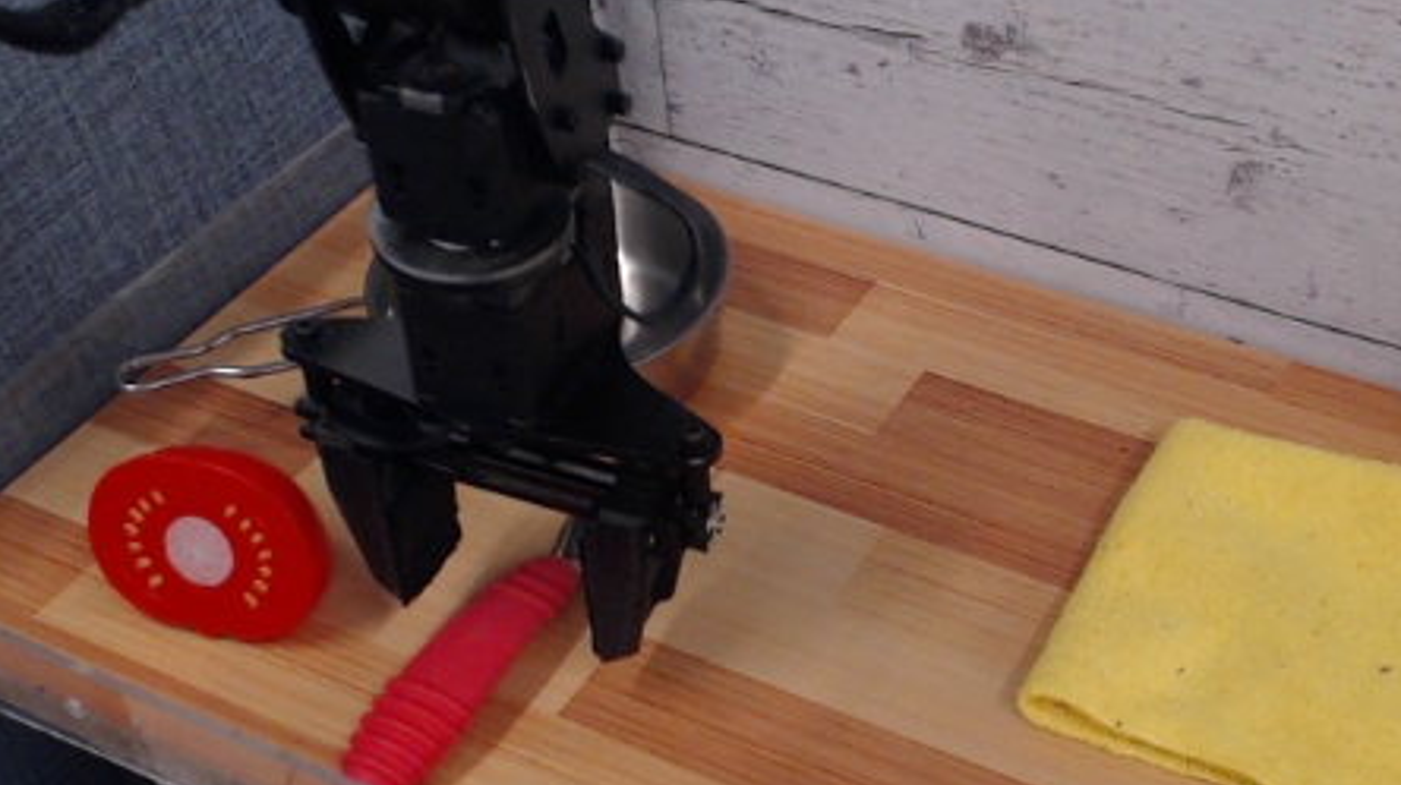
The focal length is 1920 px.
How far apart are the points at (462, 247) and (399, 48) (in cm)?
3.8
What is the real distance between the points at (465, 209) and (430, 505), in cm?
10.9
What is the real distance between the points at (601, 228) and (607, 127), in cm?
3.2
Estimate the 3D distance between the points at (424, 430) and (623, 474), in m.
0.052
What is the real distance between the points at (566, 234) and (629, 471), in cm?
5.6
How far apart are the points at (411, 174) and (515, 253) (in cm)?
2.4
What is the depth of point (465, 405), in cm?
40.4
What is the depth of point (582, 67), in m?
0.364
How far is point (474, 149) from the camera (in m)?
0.356
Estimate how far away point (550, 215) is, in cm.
38.4
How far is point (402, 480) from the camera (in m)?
0.440
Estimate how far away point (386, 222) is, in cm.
37.5
